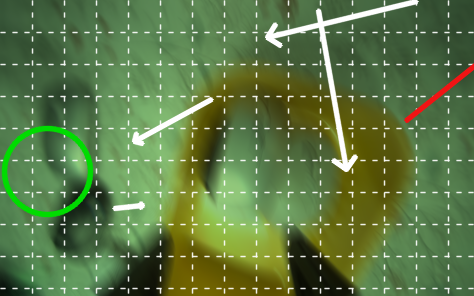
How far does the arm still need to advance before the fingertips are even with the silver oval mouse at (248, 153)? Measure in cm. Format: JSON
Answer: {"answer_cm": 6.2}
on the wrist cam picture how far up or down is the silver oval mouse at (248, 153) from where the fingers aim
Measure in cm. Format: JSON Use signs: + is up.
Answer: {"up_cm": 1.8}
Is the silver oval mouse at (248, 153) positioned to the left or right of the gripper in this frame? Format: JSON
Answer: {"answer": "right"}
